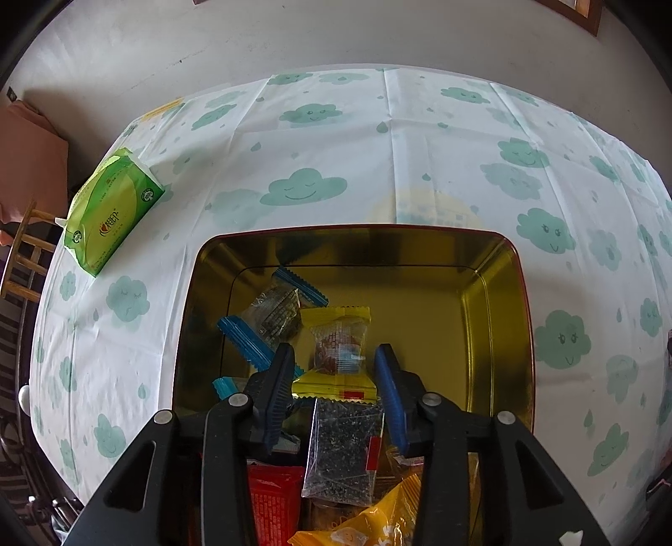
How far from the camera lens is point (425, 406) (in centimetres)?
7.1

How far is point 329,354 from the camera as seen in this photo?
125 mm

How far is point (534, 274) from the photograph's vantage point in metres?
0.153

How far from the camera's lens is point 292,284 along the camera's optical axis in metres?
0.159

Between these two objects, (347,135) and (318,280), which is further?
(347,135)

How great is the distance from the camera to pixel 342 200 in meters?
0.193

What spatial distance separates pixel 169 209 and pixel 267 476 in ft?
0.823

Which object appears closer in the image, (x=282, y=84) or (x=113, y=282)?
(x=113, y=282)

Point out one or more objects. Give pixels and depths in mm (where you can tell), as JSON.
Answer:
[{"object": "green tissue pack", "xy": [111, 210]}, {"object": "yellow-edged snack packet", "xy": [338, 336], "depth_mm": 133}, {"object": "gold tin", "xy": [500, 302], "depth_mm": 126}, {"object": "red packet", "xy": [273, 500], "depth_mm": 99}, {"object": "blue-ended clear packet", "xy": [273, 311]}]

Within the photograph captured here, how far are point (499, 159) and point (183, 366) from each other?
30.2 centimetres

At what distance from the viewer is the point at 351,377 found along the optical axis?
0.397 feet

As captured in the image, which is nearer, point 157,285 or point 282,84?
point 157,285

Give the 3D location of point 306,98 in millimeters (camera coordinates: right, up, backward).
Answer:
(-35, 231, -258)

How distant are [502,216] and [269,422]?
21.0 centimetres

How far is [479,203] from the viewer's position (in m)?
0.178

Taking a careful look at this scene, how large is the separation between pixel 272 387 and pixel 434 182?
191 mm

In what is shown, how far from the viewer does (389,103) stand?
9.26 inches

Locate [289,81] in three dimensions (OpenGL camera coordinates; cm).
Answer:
(-6.6, 29.4, -28.5)
